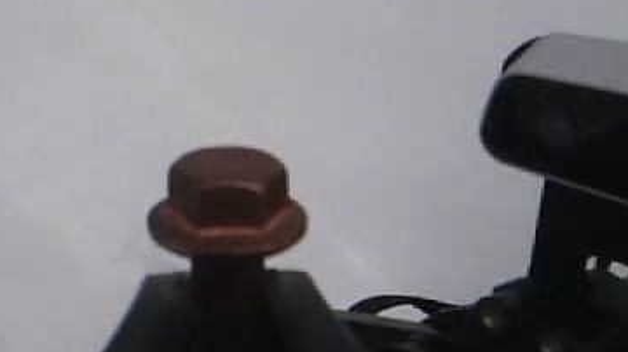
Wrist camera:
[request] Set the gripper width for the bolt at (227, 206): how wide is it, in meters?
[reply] 0.018m
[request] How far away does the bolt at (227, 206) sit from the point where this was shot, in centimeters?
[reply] 10.5cm
